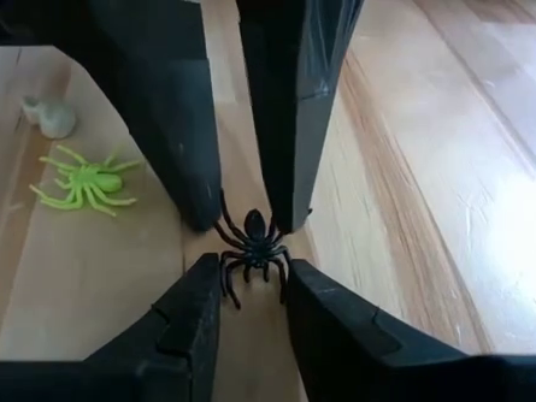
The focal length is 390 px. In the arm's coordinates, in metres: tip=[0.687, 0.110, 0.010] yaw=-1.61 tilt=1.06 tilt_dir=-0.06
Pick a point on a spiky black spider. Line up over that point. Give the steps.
Spiky black spider: pixel (258, 247)
Spot straight below the gripper: (259, 284)
Error right in the picture ~ 0.000 m
Error up in the picture ~ 0.010 m
Picture right, in the arm's axes = (cos(yaw), sin(yaw)) = (cos(-1.61), sin(-1.61)) = (-0.039, -0.999)
Picture up, in the arm's axes = (-sin(yaw), cos(yaw)) = (0.999, -0.039)
Move = error right * picture right + error up * picture up = 0.000 * (-0.039, -0.999) + 0.010 * (0.999, -0.039) = (0.010, 0.000) m
Target = tip + move = (0.687, 0.110) + (0.010, 0.000) = (0.697, 0.110) m
Distance to move = sqrt(0.010**2 + 0.000**2) = 0.010 m
Lined up to begin with (within 0.02 m)? 0.010 < 0.02, so yes
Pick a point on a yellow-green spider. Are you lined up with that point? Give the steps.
Yellow-green spider: pixel (95, 181)
Spot straight below the gripper: (259, 284)
Error right in the picture ~ -0.051 m
Error up in the picture ~ 0.033 m
Picture right, in the arm's axes = (cos(yaw), sin(yaw)) = (cos(-1.61), sin(-1.61)) = (-0.039, -0.999)
Picture up, in the arm's axes = (-sin(yaw), cos(yaw)) = (0.999, -0.039)
Move = error right * picture right + error up * picture up = -0.051 * (-0.039, -0.999) + 0.033 * (0.999, -0.039) = (0.035, 0.050) m
Target = tip + move = (0.687, 0.110) + (0.035, 0.050) = (0.722, 0.160) m
Distance to move = sqrt(0.035**2 + 0.050**2) = 0.061 m
Lined up (within 0.02 m)? 0.061 >= 0.02, so no
